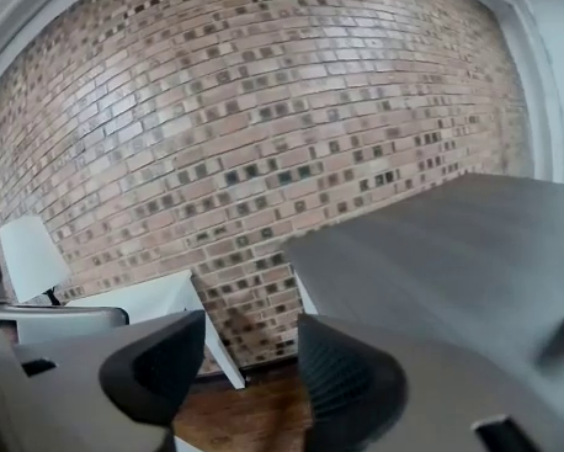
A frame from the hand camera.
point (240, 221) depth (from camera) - 0.684 metres
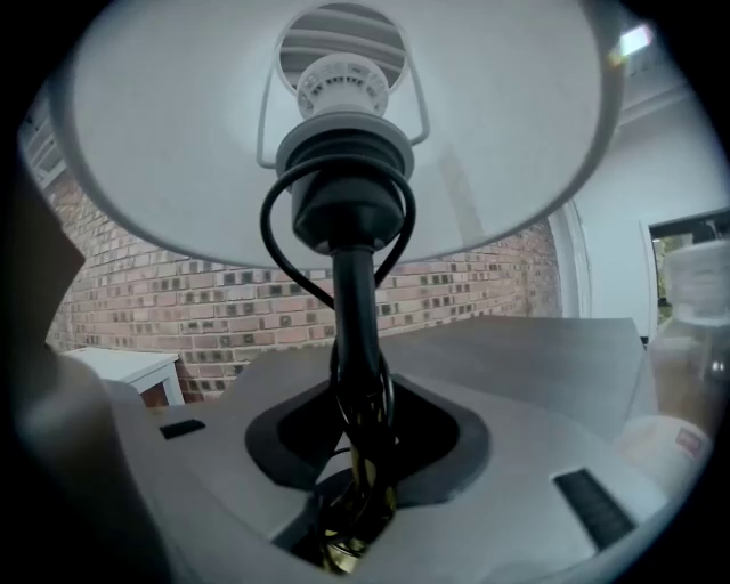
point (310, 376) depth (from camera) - 0.380 metres
